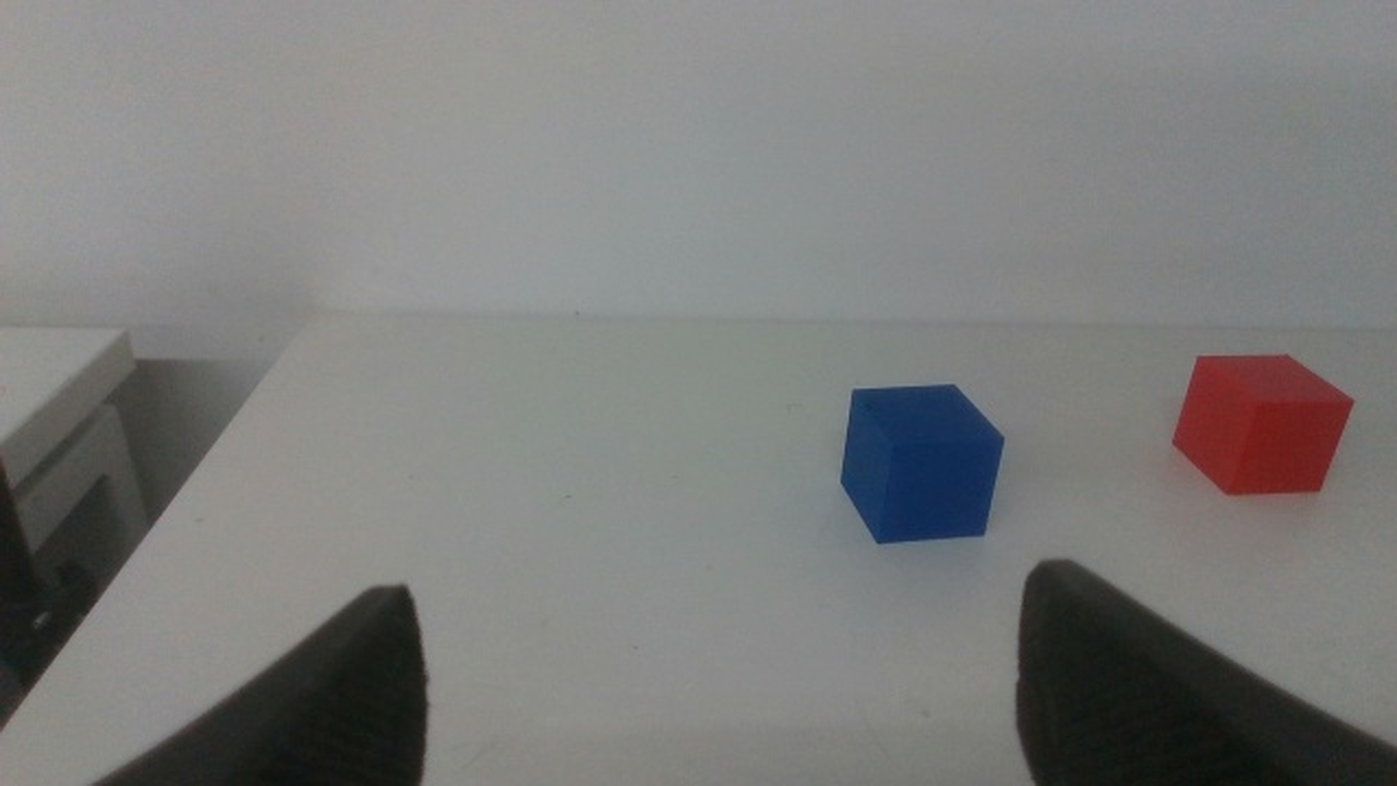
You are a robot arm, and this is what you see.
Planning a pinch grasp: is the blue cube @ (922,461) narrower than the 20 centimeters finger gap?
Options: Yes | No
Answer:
Yes
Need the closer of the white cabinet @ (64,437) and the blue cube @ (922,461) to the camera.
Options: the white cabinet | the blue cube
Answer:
the blue cube
